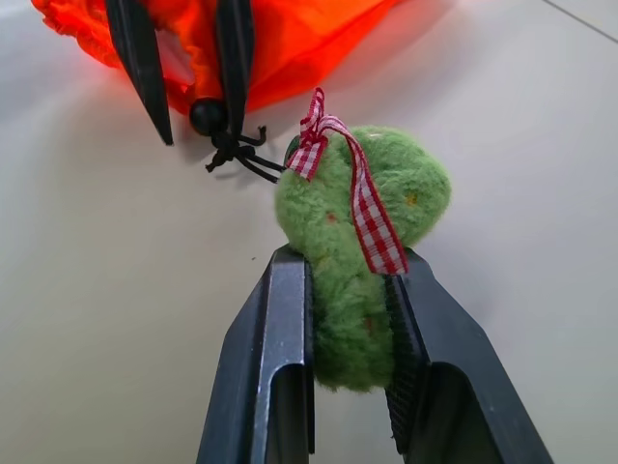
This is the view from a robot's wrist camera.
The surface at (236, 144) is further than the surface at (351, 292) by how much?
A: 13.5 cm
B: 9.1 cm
B: 9.1 cm
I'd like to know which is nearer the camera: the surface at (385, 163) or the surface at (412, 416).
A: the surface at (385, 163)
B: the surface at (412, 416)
B: the surface at (412, 416)
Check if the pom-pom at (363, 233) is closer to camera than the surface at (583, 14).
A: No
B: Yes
B: Yes
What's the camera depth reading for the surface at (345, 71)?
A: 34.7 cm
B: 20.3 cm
B: 20.3 cm
